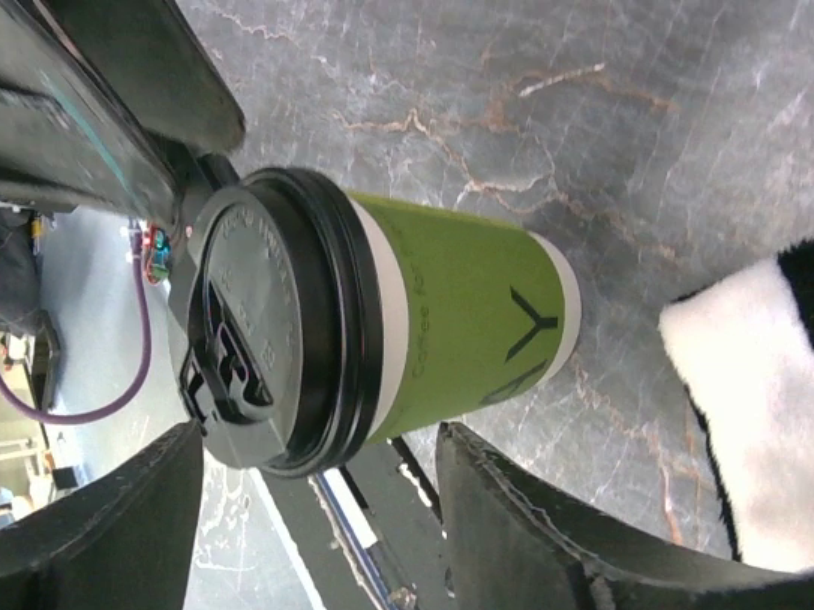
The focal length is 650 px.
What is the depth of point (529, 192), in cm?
23.8
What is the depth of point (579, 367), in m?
0.23
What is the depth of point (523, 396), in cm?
24.8
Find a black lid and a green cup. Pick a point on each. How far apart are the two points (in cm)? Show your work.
Black lid: at (282, 363), depth ~ 16.0 cm
Green cup: at (378, 313), depth ~ 15.4 cm
Difference in the image plane ~ 2.6 cm
Depth difference = 16.0 - 15.4 = 0.6 cm
Distance = sqrt(difference in the image plane**2 + depth difference**2) = sqrt(2.6**2 + 0.6**2) = 2.7 cm
